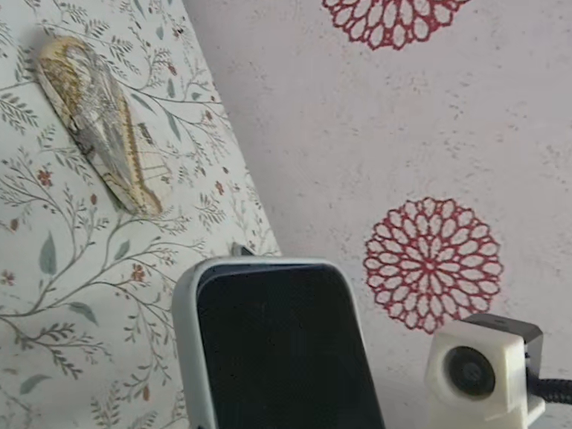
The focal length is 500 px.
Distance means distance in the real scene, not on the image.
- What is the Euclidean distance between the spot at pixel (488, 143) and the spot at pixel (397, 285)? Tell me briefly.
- Just about 0.207 m.
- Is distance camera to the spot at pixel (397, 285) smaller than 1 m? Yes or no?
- Yes.
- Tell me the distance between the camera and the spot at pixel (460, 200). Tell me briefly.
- Close to 0.670 m.
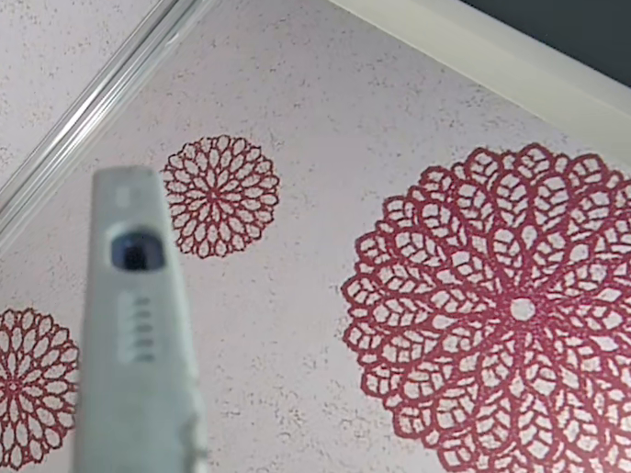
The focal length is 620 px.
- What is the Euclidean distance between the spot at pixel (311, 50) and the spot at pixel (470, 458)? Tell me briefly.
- Just about 0.524 m.
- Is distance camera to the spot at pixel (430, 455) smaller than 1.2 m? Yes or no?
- Yes.
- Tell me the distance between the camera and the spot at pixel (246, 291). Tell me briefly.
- Close to 0.784 m.
